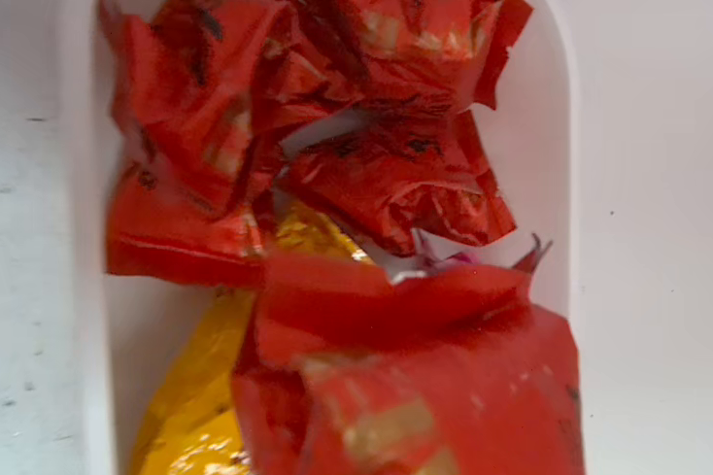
what is distance of the red tea bag seen at 397,177 to the camera
8.8 in.
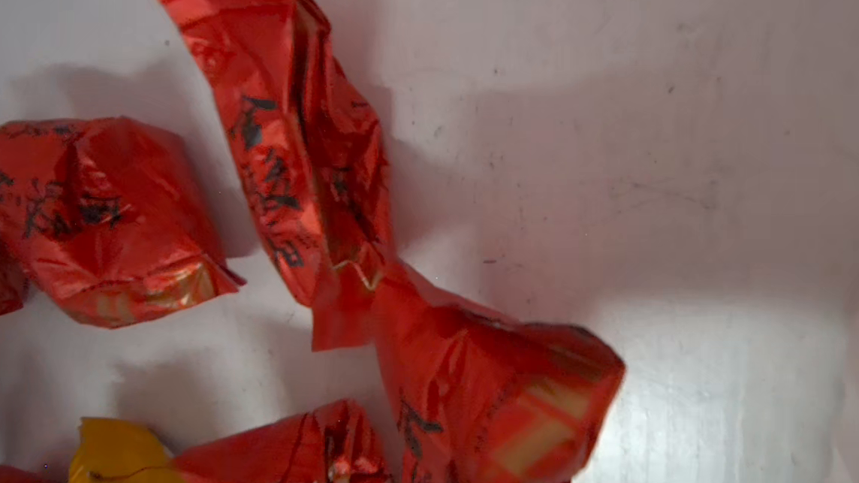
what is distance of the red sachet seen at 88,197 to the camera
6.0 in.
